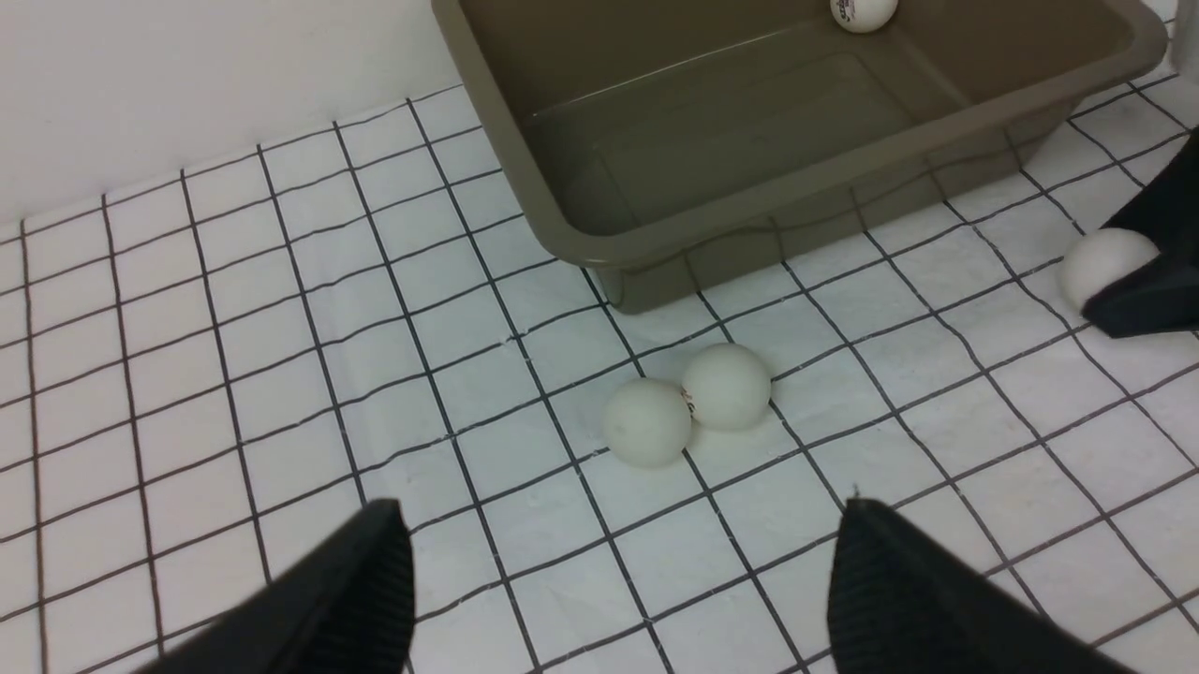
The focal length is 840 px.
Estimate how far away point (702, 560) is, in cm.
35.8
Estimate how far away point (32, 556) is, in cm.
38.3
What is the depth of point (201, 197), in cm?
50.5
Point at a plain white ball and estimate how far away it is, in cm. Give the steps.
Pixel: (726, 377)
Edge pixels: (683, 387), (771, 387)
Apparent size = 771 - 683 = 88 px
Actual size ≈ 3.9 cm
Depth = focal length × actual size / apparent size = 840 × 3.9 / 88 = 37.2 cm
